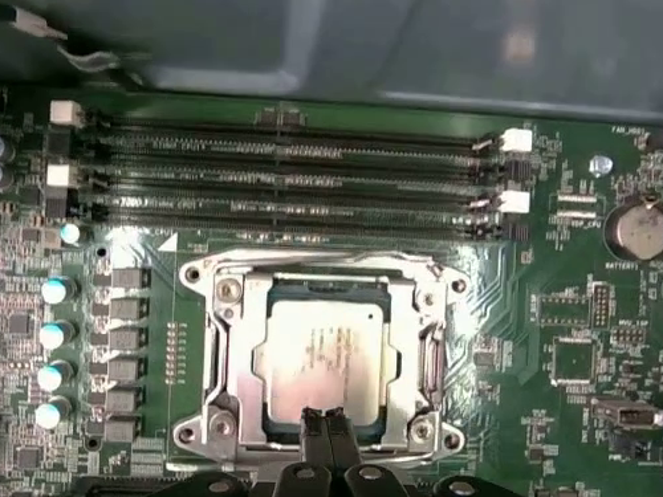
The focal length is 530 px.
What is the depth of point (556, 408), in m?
0.194
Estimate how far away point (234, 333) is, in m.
0.182
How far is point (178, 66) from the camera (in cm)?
17.4
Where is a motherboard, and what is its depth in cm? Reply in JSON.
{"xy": [125, 281], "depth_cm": 17.8}
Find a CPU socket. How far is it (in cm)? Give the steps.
Location: (317, 329)
Endpoints: (204, 356), (443, 364)
Span in the image = √((443 − 204)² + (364 − 356)²) = 239 px
True span ≈ 8.4 cm
Depth = focal length × true span / span in the image = 530 × 8.4 / 239 = 18.6 cm
